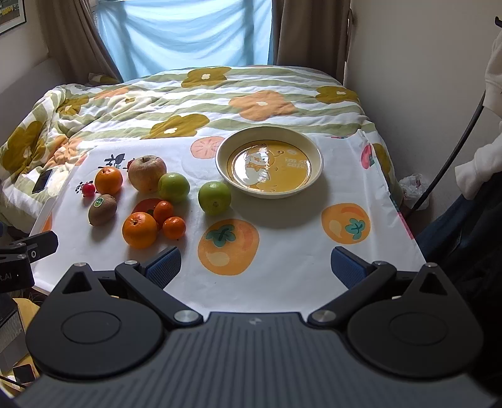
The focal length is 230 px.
[request] Estimate the camera's range to the yellow bowl at (236,142). [centimeters] Number only.
[reply] 47.1
[request] Before I do anything, I need to know how wide the green apple at (215,197) is. [centimeters] Number only.
[reply] 5.1
[request] What distance separates the flowered quilt at (220,101) from the camera in centimeters? Number only.
[reply] 100.0
